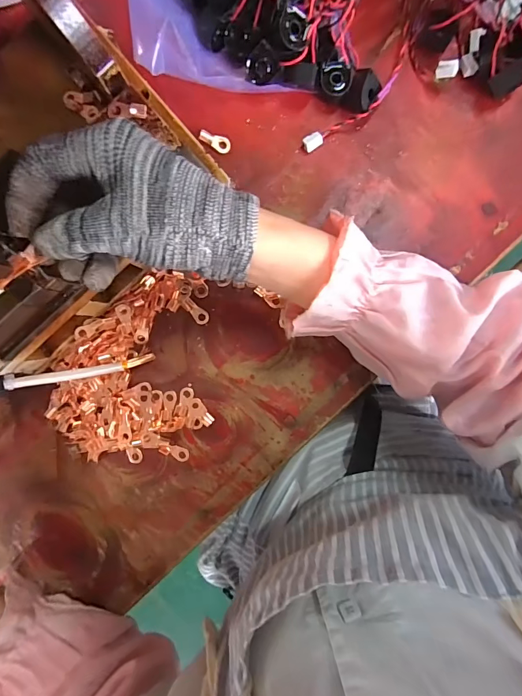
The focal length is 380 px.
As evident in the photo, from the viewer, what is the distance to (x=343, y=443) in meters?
0.390

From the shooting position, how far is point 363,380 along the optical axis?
12.55 inches

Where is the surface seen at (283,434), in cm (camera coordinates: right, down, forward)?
(1.9, 7.5, 32.4)

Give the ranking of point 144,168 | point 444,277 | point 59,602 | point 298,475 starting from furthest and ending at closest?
point 298,475
point 59,602
point 444,277
point 144,168

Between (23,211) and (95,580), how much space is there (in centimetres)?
31.1

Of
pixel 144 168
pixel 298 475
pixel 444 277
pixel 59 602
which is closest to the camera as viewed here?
pixel 144 168

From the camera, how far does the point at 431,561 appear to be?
0.647 feet

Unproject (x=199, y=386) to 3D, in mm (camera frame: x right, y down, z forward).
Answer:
(-53, 33, 325)

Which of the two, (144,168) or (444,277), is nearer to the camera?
(144,168)

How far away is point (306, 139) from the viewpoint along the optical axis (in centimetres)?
30.5

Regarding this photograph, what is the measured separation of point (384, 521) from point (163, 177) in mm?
235

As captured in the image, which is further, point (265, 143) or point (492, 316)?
point (265, 143)

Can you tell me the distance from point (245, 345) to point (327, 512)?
15.3 cm

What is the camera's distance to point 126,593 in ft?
1.100

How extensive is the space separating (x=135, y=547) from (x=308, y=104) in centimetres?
40.7

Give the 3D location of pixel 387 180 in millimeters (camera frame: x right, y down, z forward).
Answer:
(105, -140, 314)

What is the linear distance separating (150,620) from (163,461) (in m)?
0.920

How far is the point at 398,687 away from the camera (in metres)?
0.175

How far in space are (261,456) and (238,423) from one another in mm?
35

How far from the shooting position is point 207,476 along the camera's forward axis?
1.072 ft

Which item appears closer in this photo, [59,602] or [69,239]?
[69,239]

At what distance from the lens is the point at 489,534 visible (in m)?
0.210

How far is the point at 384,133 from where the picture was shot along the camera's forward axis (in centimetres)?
31.1
